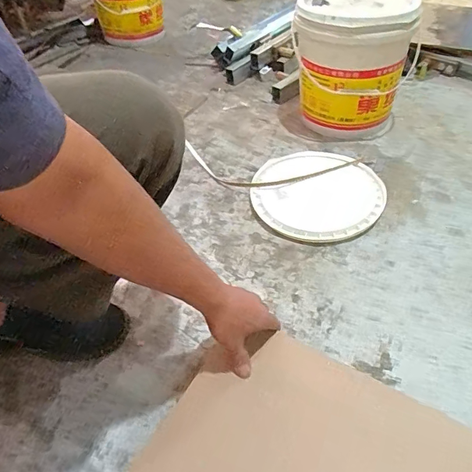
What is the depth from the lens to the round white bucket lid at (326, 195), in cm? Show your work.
Edges: (249, 197), (387, 197)
Actual size across the line of sight ≈ 29.1 cm
Apparent size = 387 − 249 = 138 px
Focal length ≈ 420 px
Distance = focal length × actual size / apparent size = 420 × 29.1 / 138 = 88.6 cm
